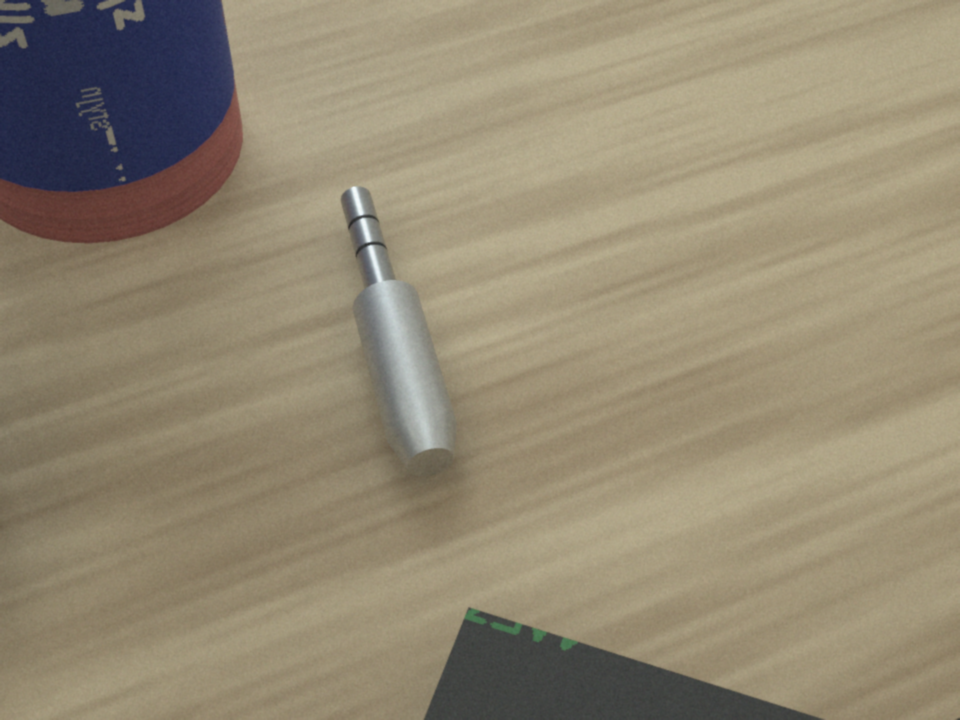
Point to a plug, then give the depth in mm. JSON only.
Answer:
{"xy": [398, 349], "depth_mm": 263}

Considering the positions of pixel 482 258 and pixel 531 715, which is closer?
pixel 531 715

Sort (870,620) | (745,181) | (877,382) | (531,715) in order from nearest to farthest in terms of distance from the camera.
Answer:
(531,715), (870,620), (877,382), (745,181)

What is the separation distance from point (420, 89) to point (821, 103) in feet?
0.294

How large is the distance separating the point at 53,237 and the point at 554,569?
0.126m

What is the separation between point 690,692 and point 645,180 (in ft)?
0.400

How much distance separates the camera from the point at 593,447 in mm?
265

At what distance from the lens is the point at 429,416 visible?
25.4 centimetres

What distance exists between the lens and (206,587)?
0.811 feet

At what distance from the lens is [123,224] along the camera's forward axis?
0.294 meters

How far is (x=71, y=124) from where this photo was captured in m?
0.271

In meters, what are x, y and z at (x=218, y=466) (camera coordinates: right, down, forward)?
(-0.047, 0.019, 0.263)

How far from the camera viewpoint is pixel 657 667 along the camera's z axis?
0.228 m

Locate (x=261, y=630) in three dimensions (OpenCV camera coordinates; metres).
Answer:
(-0.037, 0.045, 0.242)

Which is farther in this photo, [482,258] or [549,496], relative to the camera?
[482,258]

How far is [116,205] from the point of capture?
0.289 metres

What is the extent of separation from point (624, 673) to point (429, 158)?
0.130m

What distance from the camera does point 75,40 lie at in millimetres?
256
